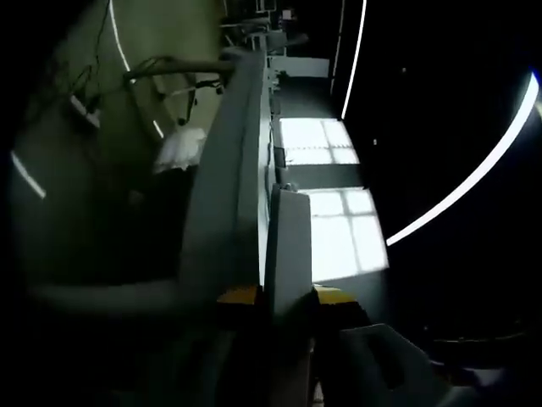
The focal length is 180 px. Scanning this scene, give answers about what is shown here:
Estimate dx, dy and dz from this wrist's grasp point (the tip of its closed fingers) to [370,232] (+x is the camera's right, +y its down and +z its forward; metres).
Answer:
(1.609, 0.484, 2.827)

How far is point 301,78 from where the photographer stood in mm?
5199

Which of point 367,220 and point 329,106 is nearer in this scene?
point 367,220

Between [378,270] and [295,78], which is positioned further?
[295,78]

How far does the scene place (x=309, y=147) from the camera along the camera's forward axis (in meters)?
3.926

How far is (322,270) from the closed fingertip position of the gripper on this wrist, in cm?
280.0

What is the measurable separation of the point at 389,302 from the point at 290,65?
6.536 metres

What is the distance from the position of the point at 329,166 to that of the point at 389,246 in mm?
2030

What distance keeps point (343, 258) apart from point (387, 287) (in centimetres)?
100.5

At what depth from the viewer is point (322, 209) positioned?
3.194 m

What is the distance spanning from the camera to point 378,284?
2.483 meters

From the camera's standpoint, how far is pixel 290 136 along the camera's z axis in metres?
4.126

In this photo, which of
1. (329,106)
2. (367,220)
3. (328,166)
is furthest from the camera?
(329,106)

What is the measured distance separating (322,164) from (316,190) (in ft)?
2.115

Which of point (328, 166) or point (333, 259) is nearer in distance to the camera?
point (333, 259)

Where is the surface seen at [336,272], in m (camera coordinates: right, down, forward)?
(0.871, 1.114, 2.634)

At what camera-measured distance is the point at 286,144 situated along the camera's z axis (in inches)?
156.37

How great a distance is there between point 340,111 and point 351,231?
3.552 m

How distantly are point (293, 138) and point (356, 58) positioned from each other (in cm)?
251.2

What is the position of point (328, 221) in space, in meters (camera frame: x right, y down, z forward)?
(0.807, 0.322, 3.080)

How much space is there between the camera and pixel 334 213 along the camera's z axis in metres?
3.158

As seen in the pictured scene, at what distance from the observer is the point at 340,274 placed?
8.593 feet

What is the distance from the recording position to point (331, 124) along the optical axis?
14.498 feet

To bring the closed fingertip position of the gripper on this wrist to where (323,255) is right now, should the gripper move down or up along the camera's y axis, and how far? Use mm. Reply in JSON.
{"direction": "down", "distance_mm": 802}

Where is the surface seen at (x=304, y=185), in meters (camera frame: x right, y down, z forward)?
(0.419, -0.351, 3.401)

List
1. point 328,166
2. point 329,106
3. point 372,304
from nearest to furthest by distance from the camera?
point 372,304 < point 328,166 < point 329,106
